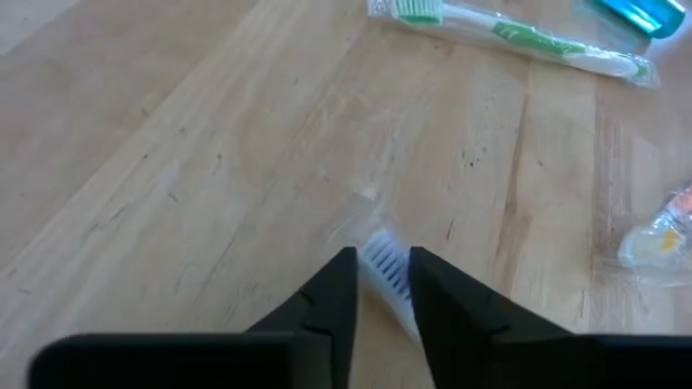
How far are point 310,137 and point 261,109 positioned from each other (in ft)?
0.071

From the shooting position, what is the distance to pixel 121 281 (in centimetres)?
9.6

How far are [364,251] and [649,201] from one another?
167 mm

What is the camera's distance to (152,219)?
105mm

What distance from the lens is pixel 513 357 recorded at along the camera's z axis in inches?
2.00

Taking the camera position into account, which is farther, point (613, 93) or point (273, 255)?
point (613, 93)

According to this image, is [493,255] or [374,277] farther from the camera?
[493,255]

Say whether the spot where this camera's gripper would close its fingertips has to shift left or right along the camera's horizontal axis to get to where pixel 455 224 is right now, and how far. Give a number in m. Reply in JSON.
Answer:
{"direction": "right", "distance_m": 0.032}

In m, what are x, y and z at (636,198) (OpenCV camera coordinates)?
(0.151, 0.000, 0.182)

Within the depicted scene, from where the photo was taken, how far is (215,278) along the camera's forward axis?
0.341ft

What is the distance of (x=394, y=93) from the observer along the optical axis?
15.9 cm

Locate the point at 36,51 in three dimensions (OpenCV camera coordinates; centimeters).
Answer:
(-10.4, -4.9, 11.6)

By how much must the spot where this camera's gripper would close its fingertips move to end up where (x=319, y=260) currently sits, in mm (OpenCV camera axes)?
(-20, 2, 7)

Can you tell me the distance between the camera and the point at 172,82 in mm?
126

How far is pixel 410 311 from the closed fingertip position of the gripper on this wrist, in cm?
2.0

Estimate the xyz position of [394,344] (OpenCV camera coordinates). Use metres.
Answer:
(0.014, 0.046, 0.110)

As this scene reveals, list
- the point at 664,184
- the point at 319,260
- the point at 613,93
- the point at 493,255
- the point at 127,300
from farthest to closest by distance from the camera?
the point at 613,93
the point at 664,184
the point at 493,255
the point at 319,260
the point at 127,300

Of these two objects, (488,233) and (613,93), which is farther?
(613,93)

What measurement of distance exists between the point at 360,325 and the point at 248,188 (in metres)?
0.058

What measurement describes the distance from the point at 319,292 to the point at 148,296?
0.055m

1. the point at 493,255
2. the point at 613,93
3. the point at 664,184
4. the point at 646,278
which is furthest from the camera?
the point at 613,93

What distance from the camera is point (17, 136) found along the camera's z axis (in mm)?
103

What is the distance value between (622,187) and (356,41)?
15.7cm

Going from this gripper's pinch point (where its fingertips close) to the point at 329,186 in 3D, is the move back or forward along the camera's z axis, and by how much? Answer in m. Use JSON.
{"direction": "forward", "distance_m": 0.019}

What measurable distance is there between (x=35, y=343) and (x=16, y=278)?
0.018m

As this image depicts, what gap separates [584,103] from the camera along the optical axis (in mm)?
203

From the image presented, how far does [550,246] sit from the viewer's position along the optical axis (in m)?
0.150
